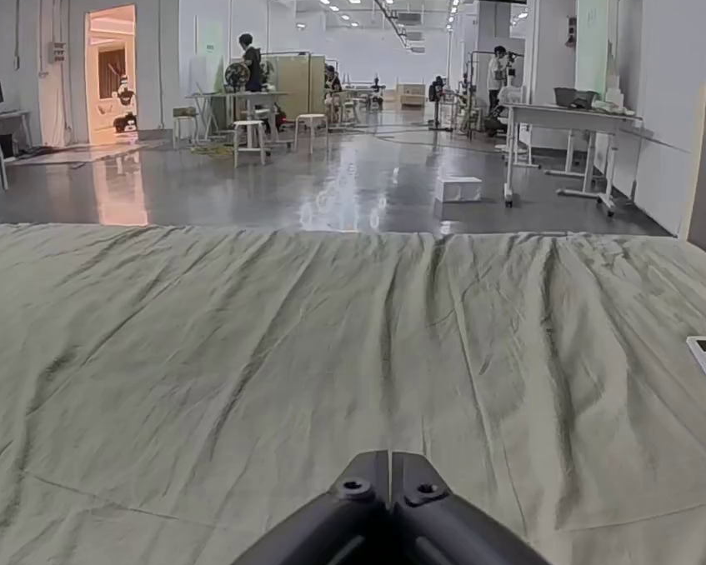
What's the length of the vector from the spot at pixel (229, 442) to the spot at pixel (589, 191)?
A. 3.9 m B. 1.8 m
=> A
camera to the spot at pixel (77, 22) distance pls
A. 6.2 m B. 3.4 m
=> A
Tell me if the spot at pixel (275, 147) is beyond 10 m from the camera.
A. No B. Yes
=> A
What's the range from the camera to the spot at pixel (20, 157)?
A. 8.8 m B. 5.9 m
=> B
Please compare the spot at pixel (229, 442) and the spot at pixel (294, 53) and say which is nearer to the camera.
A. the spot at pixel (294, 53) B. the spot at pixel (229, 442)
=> B
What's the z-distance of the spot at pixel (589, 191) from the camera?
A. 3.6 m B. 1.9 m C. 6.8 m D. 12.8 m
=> A
